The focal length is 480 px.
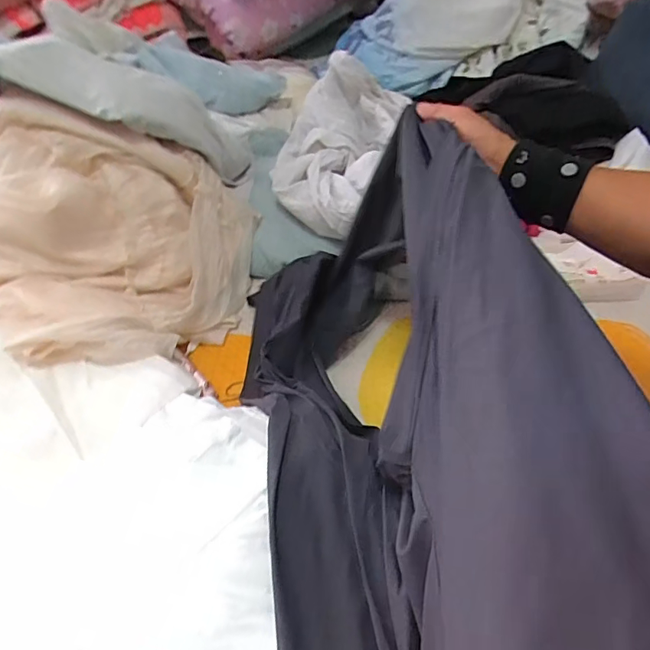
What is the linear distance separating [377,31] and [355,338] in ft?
2.60

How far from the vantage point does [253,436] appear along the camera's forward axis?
375mm

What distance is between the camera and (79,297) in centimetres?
55.0

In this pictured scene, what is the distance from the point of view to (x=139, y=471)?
1.180 feet

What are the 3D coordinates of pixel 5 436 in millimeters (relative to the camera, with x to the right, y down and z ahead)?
(-310, 110, 478)

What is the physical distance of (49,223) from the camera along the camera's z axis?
53.2cm

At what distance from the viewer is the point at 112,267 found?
1.911 feet

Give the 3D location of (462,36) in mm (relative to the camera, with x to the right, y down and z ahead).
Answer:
(277, -573, 972)

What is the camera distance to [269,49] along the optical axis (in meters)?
1.13

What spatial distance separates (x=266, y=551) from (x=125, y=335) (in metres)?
0.33

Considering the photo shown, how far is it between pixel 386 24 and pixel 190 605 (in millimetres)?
1125

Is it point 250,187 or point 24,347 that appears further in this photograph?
point 250,187

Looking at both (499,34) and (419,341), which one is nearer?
(419,341)

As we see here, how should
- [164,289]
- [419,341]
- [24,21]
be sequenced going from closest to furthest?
1. [419,341]
2. [164,289]
3. [24,21]

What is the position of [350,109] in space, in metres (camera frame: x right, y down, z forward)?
(0.039, -0.309, 0.708)

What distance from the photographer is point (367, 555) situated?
30.6cm

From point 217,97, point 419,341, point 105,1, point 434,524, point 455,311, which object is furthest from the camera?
point 105,1

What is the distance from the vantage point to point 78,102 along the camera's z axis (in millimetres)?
574

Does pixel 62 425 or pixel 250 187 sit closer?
pixel 62 425

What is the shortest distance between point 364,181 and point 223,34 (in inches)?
27.25

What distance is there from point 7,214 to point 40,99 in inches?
5.86

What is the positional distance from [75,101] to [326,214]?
1.013 ft

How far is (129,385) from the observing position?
51.6cm
